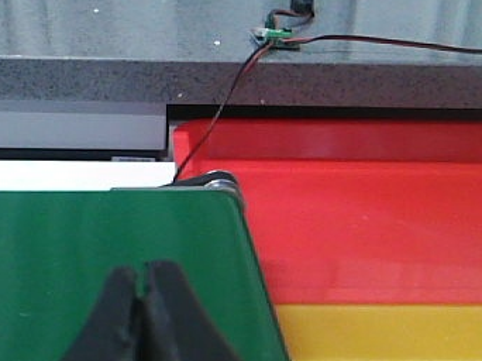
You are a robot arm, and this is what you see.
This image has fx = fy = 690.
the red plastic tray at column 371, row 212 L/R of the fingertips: right
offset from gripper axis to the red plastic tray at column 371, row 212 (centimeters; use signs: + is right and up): 17, -17
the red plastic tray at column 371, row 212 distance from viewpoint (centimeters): 52
